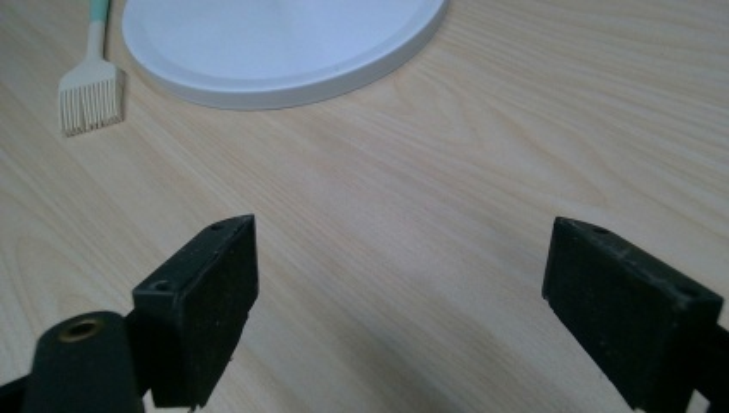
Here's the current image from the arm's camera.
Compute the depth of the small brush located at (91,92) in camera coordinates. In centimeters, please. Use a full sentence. The small brush located at (91,92) appears at a camera distance of 19.8 cm.
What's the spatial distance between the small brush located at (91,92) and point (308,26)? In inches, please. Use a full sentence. As the crow flies, the small brush located at (91,92) to point (308,26) is 4.8 in.
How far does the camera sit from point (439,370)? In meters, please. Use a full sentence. Along the camera's viewing axis, point (439,370) is 0.122 m out.
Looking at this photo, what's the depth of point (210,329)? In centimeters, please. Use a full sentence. Measured from the camera, point (210,329) is 7.0 cm away.
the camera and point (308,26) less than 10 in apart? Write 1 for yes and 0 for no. 1
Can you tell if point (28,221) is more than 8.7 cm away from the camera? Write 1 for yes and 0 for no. 1
